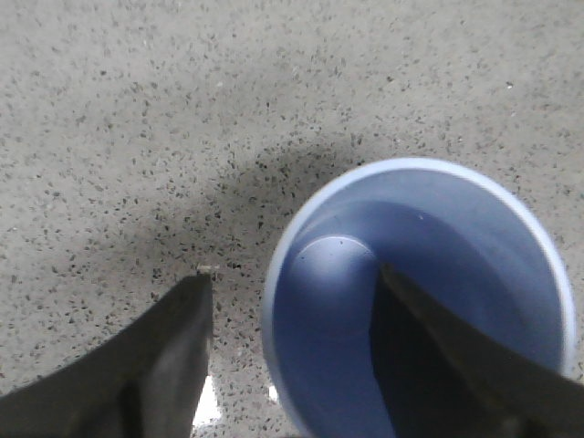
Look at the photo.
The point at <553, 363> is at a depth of 11.2 centimetres.
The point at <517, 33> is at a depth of 24.1 centimetres.
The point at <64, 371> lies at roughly 7.2 centimetres from the camera.
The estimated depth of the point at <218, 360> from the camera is 20.2 centimetres.
